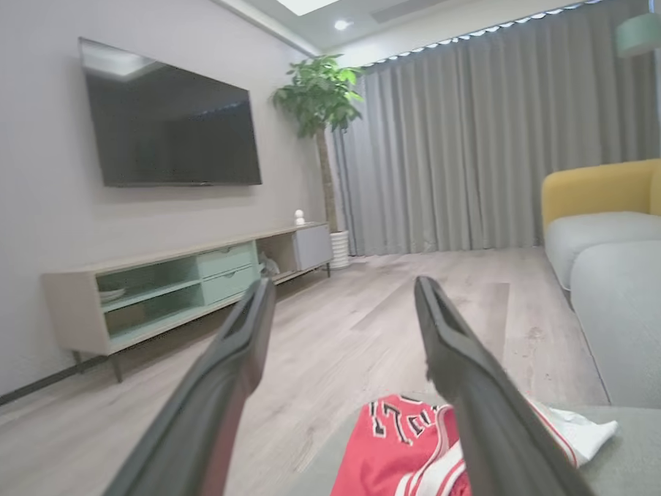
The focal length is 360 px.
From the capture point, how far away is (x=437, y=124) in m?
3.583

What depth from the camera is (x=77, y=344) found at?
5.225 ft

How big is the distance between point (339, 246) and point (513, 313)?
6.421ft

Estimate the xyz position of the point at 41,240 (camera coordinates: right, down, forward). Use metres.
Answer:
(-1.316, -0.035, 1.633)

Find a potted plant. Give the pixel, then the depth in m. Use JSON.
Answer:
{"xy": [319, 98], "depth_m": 3.150}

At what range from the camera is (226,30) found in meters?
2.718

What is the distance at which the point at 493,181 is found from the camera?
3418 millimetres

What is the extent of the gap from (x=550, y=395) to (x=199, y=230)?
2121mm

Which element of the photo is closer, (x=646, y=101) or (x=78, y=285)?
(x=78, y=285)

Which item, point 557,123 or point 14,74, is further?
point 557,123

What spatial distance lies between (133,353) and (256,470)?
1299mm

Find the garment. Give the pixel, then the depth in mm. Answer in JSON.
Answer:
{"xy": [401, 456], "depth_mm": 301}

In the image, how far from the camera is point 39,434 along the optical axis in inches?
48.10

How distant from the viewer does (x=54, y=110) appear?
1702 millimetres

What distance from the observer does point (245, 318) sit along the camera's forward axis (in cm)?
9.3

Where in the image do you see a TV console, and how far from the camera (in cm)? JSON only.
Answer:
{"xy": [181, 281], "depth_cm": 199.2}

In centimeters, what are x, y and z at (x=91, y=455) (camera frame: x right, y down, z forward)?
(-73.5, 63.9, 107.1)

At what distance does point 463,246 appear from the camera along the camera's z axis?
3.614m

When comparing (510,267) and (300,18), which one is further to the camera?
(300,18)

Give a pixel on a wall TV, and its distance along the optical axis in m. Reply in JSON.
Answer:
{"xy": [167, 123], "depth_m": 2.111}

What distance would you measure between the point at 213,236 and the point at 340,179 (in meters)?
2.010
